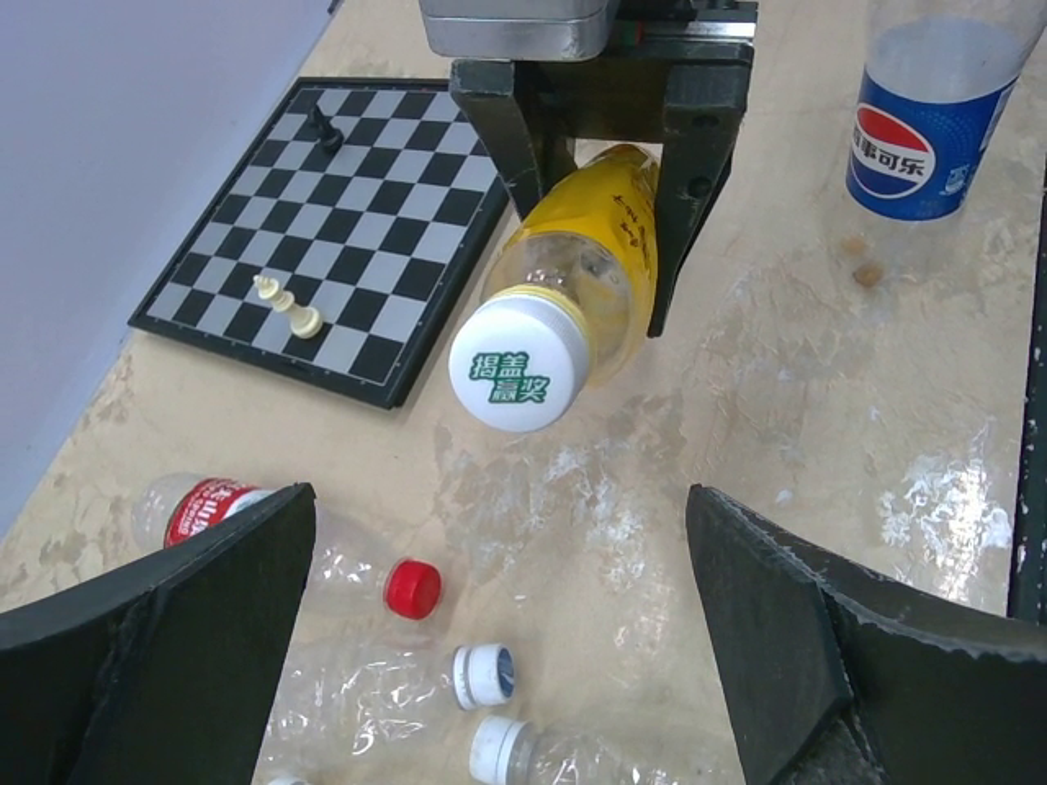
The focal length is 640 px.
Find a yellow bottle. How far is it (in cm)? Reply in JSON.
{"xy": [561, 318], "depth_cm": 14.3}
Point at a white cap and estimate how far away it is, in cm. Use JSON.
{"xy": [517, 367], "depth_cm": 14.2}
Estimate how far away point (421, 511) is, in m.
0.422
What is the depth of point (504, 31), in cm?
14.5
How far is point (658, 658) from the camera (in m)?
0.339
